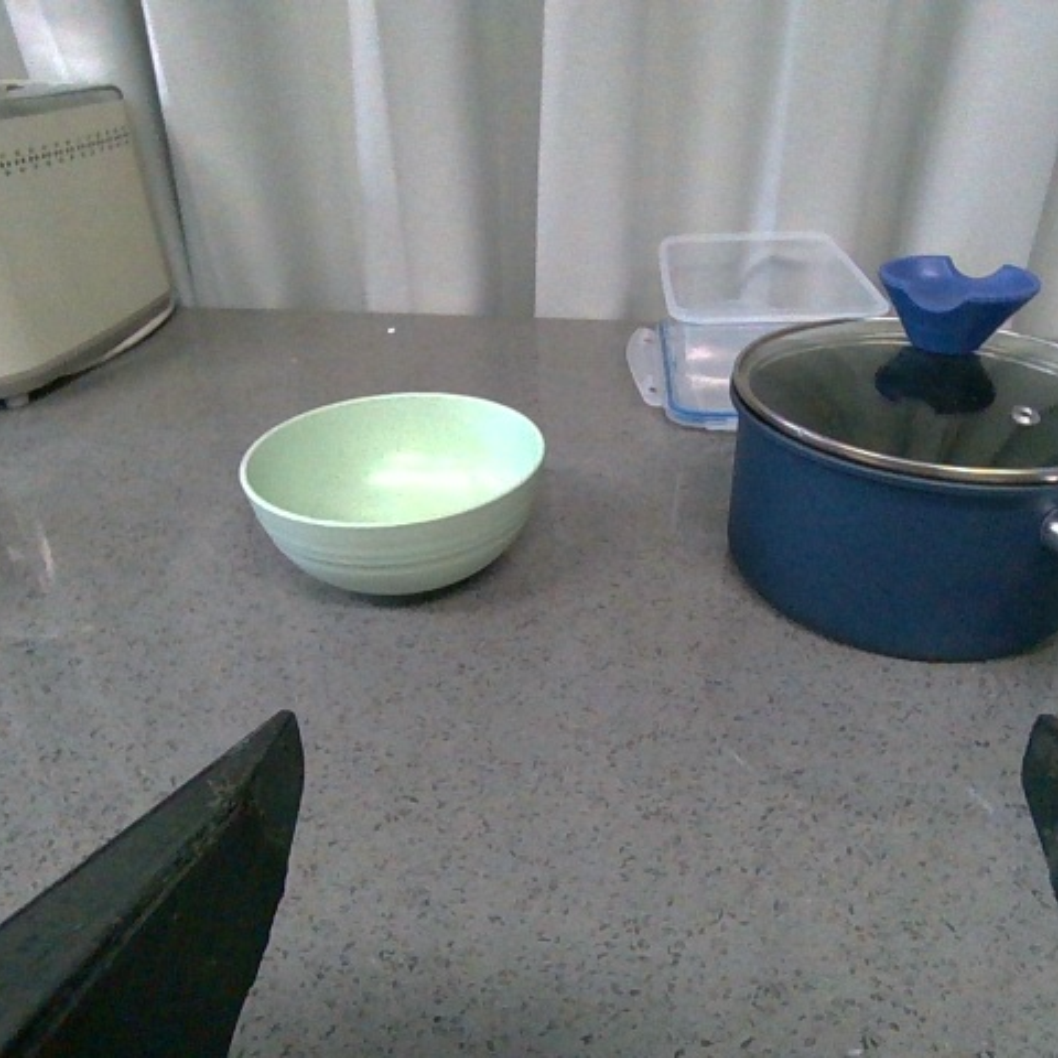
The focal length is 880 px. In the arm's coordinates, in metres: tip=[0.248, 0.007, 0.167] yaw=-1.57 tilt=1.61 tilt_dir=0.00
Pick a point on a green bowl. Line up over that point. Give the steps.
Green bowl: pixel (393, 494)
Spot straight below the gripper: below the picture
Gap right in the picture: about -0.104 m
Gap up in the picture: about 0.326 m
Picture right, in the arm's axes = (cos(yaw), sin(yaw)) = (cos(-1.57), sin(-1.57)) = (0.001, -1.000)
Picture up, in the arm's axes = (-sin(yaw), cos(yaw)) = (1.000, 0.001)
Move = gap right * picture right + gap up * picture up = -0.104 * (0.001, -1.000) + 0.326 * (1.000, 0.001) = (0.326, 0.104) m
Target = tip + move = (0.248, 0.007) + (0.326, 0.104) = (0.574, 0.111) m
Distance to move = sqrt(0.326^2 + 0.104^2) = 0.342 m
Already lined up (within 0.02 m)? 0.342 >= 0.02, so no
